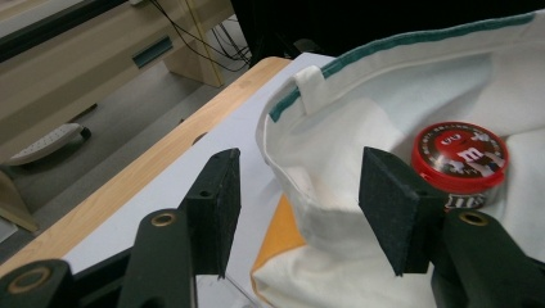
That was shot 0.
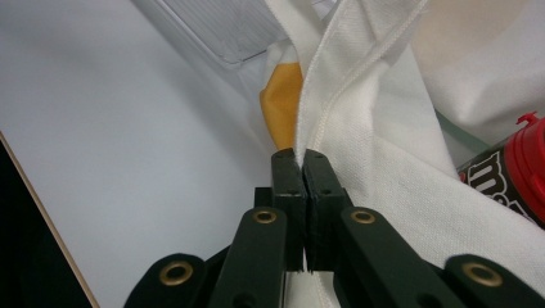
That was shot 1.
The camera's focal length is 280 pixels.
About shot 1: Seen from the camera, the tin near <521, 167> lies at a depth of 12.1 centimeters.
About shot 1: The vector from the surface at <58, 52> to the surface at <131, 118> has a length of 7.2 centimeters.
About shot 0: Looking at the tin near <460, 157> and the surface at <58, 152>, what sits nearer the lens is the tin near <460, 157>.
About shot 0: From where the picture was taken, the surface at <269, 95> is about 45.3 centimeters away.
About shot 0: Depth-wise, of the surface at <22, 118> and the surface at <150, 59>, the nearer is the surface at <22, 118>.
